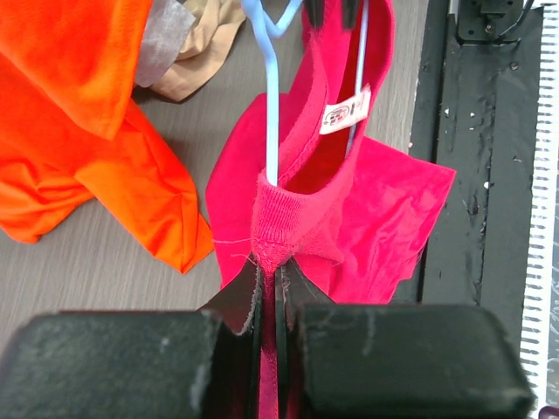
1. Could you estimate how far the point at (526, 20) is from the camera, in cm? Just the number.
40.9
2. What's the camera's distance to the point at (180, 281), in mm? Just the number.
437
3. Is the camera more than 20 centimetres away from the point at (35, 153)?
yes
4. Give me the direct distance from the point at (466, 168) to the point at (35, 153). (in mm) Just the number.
483
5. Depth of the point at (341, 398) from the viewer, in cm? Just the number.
3.1
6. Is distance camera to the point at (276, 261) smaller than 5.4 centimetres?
no
